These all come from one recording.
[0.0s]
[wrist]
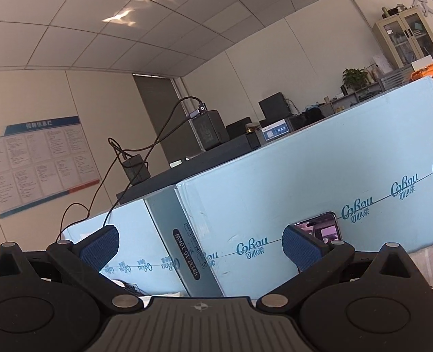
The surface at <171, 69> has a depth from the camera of 390 cm.
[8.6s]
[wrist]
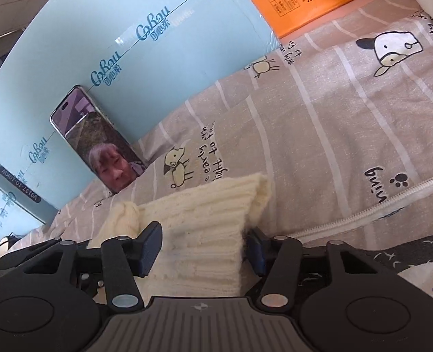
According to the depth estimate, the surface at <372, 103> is 16 cm from the camera.
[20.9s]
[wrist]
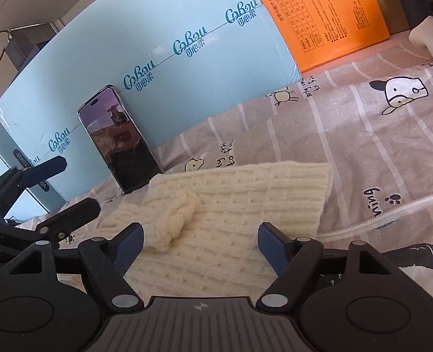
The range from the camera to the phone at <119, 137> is 34 cm.
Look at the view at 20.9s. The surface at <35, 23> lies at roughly 264 cm from the camera.
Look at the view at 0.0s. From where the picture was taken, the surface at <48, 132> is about 207 cm away.
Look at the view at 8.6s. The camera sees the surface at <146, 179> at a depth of 29 cm.
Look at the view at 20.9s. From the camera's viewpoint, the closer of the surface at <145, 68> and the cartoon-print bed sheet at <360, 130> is the cartoon-print bed sheet at <360, 130>.
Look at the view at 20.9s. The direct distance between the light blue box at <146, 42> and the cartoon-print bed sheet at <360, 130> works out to 29 cm.
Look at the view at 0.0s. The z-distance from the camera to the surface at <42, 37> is 165 cm.
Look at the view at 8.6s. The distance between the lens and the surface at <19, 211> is 41 cm.
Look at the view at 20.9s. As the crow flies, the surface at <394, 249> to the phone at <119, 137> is 34 cm.
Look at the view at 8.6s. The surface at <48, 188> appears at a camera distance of 37 cm.
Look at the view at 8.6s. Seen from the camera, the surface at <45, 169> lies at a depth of 35 cm.
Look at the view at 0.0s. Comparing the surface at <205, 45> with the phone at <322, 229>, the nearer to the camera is the phone at <322, 229>.
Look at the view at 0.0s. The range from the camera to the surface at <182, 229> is 51 cm.
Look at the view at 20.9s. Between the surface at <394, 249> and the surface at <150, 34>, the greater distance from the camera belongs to the surface at <150, 34>.
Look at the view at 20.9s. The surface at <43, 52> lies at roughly 29 cm from the camera.
